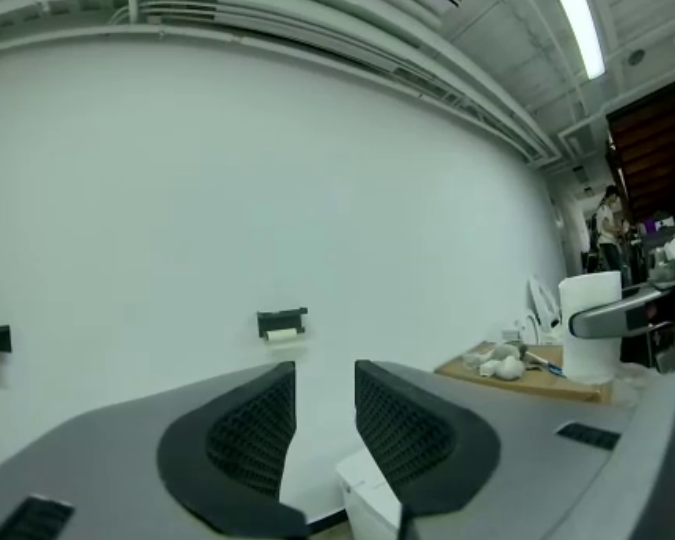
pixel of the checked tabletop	not visible
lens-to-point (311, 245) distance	40.7 inches
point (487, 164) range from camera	80.1 inches
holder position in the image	(284, 321)
